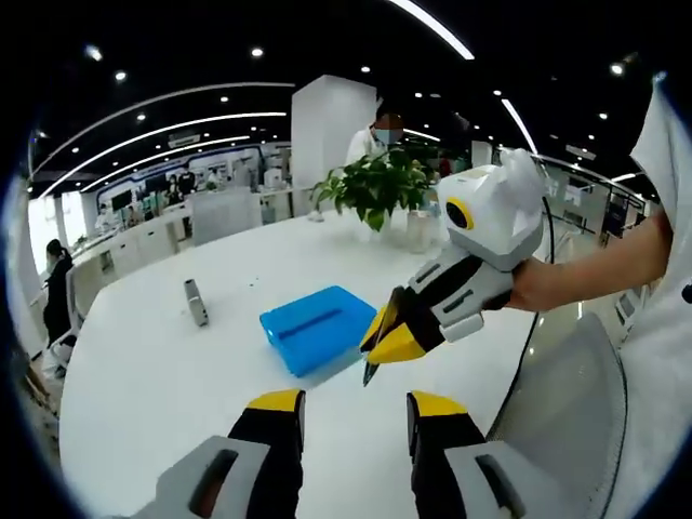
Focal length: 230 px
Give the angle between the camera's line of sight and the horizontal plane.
Around 24 degrees
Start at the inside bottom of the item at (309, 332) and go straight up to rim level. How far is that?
Around 4.9 cm
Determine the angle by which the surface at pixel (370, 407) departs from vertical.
Around 90 degrees
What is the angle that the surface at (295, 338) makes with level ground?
Around 3 degrees
